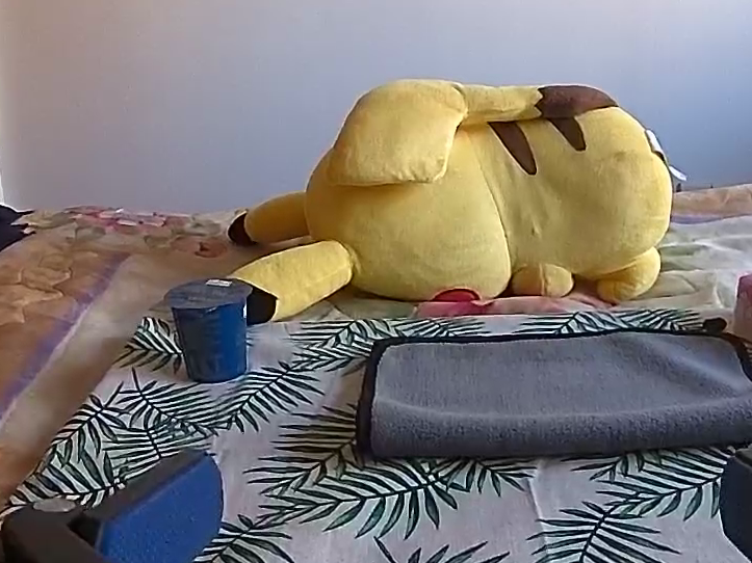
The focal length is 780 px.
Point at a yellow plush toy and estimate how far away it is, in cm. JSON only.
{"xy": [443, 184], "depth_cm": 71.1}
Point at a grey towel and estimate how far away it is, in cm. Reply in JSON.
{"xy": [611, 391], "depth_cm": 51.2}
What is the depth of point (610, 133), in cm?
74.9
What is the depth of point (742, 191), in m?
1.032
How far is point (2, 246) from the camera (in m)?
0.751
